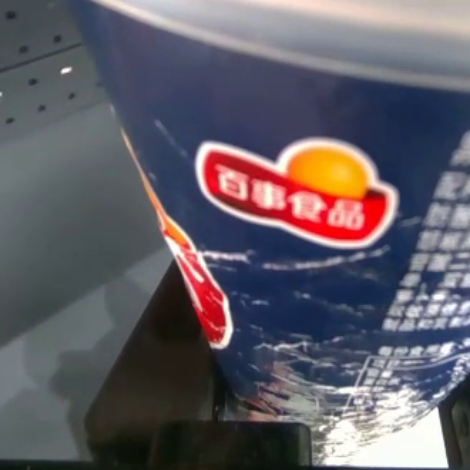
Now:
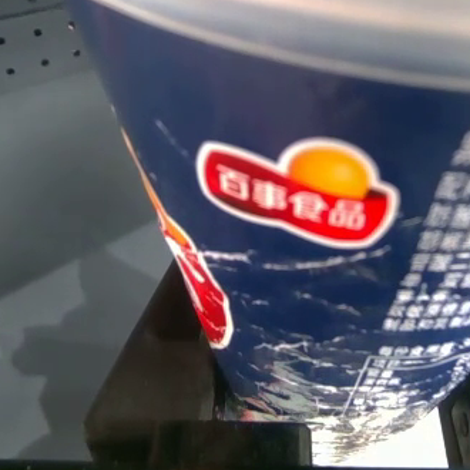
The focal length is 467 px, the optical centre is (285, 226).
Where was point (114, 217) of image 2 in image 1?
[131, 245]
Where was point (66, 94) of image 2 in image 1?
[78, 131]
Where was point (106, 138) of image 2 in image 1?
[118, 170]
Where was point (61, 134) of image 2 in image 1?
[77, 170]
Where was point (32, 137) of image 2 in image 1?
[49, 175]
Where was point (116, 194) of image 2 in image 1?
[131, 223]
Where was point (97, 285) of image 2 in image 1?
[119, 311]
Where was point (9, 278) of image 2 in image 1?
[37, 310]
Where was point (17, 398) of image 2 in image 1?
[52, 423]
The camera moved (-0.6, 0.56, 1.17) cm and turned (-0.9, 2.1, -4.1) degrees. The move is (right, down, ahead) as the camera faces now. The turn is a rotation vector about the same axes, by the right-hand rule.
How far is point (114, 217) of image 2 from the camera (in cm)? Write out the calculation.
Same point in image 1: (131, 245)
Lens distortion: small
With the camera's turn undone = (131, 245) rotated by (0.9, -2.1, 4.1) degrees = (111, 226)
Disparity in y = 226 − 217 = 9 px, too small to triangulate
Estimated depth ≈ 27.9 cm
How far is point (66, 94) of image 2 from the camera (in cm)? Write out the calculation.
Same point in image 1: (78, 131)
Lens distortion: small
With the camera's turn undone = (78, 131) rotated by (0.9, -2.1, 4.1) degrees = (64, 106)
Disparity in y = 106 − 94 = 12 px
Pixels from centre = 106 − 226 = -120 px
Depth = (focal length × move down − pixels from centre × move ahead) / disparity = (467 × 0.56 − (-120) × 1.17) / 12 = (261.52 − (-140.4)) / 12 = 401.92 / 12 = 33.5 cm
